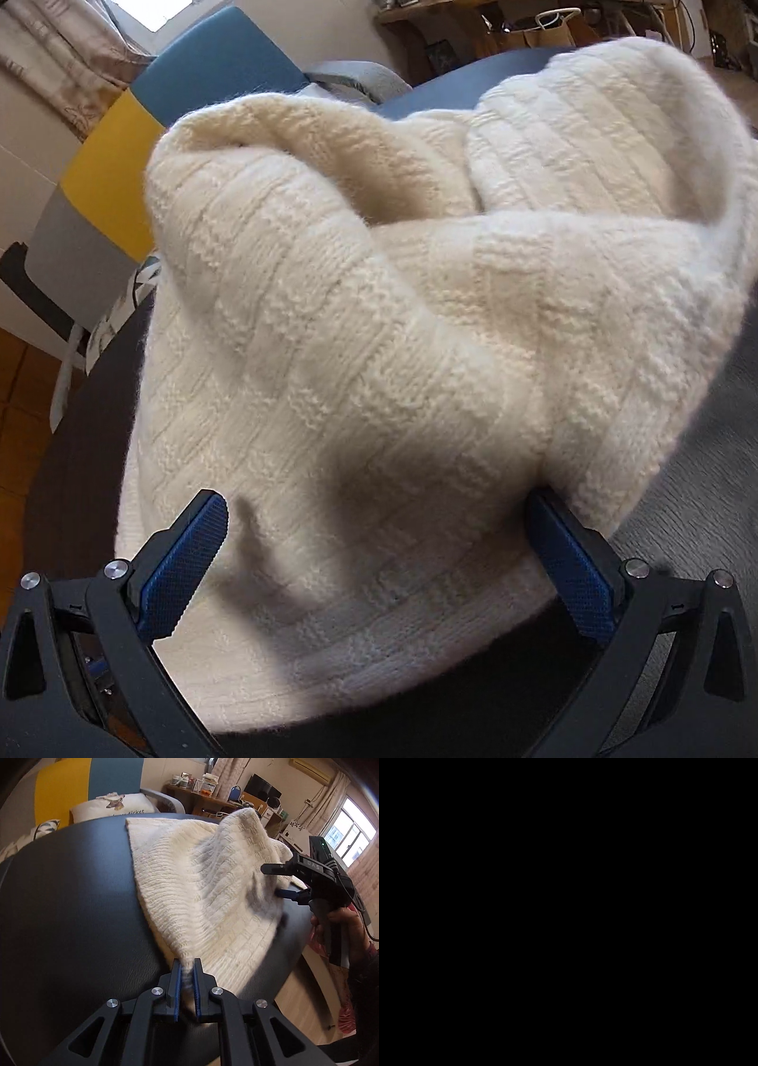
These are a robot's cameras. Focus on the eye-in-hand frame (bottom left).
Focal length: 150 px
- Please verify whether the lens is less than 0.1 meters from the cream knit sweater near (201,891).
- No
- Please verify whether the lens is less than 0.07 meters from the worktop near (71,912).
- No
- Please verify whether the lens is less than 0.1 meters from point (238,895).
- No
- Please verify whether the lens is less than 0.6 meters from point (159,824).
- Yes
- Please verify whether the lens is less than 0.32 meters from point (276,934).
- Yes
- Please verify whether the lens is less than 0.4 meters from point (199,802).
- No
